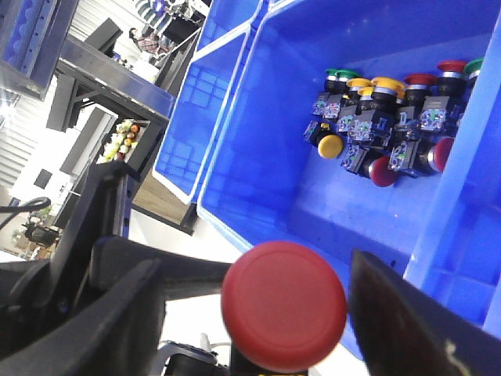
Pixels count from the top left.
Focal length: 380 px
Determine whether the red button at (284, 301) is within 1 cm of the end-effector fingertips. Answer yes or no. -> No.
